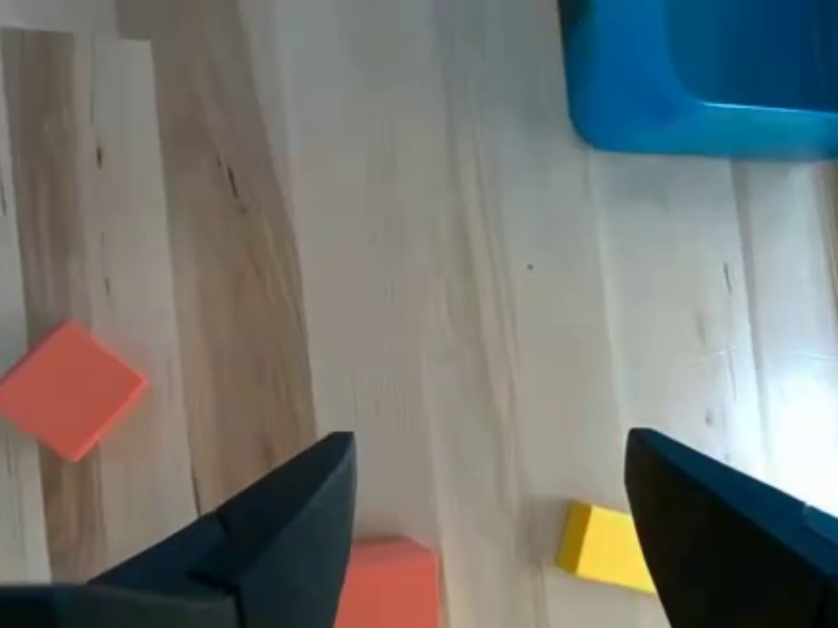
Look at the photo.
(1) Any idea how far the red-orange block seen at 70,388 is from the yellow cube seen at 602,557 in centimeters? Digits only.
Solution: 20.4
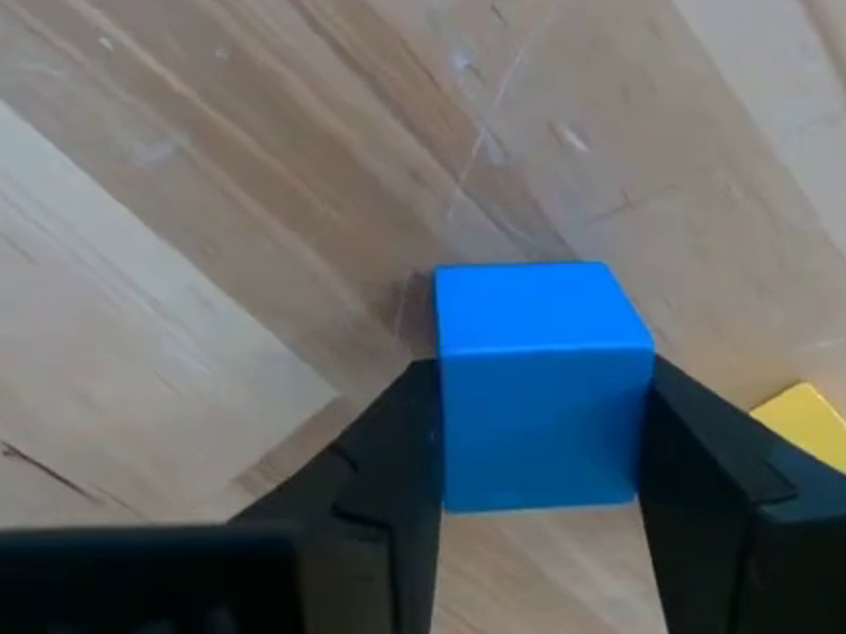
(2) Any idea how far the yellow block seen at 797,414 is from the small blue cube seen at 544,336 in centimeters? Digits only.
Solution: 6.8
